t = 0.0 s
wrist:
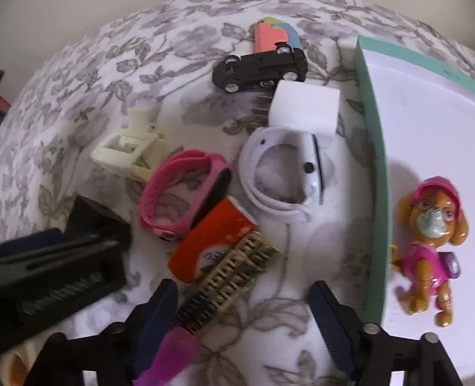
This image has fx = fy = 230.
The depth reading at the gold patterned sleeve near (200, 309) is 11.0 centimetres.
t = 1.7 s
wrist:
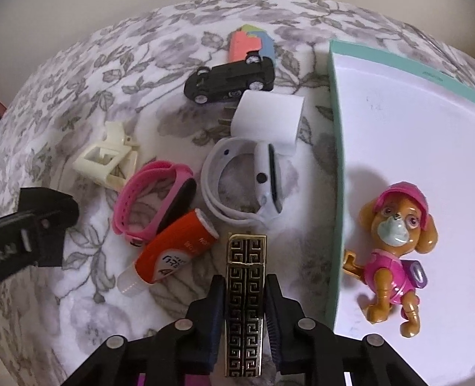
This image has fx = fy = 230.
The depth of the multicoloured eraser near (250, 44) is 18.5 centimetres.
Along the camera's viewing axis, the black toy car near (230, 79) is 16.2 centimetres out.
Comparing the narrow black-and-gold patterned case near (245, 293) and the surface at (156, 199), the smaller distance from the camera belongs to the narrow black-and-gold patterned case near (245, 293).
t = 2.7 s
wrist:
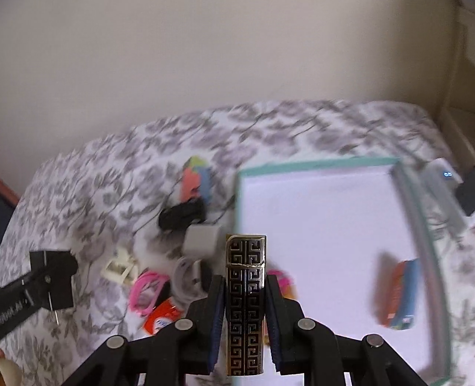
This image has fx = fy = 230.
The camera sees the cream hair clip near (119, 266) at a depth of 27.3 centimetres.
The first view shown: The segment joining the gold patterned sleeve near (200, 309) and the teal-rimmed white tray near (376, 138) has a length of 14.4 centimetres.
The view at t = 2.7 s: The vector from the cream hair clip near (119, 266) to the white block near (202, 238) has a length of 13.1 centimetres.
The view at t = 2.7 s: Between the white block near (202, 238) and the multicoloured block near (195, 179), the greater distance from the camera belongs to the multicoloured block.
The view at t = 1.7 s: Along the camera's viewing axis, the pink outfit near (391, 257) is 9.2 centimetres out.
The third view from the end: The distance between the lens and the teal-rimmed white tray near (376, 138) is 11.9 centimetres.
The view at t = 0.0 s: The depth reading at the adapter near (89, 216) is 12.9 centimetres.
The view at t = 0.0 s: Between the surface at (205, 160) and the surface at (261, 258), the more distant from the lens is the surface at (205, 160).
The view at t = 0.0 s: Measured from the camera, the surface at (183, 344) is 9.8 centimetres away.
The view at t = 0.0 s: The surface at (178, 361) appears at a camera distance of 9.6 centimetres.
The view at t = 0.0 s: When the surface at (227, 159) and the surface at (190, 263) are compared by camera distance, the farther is the surface at (227, 159).
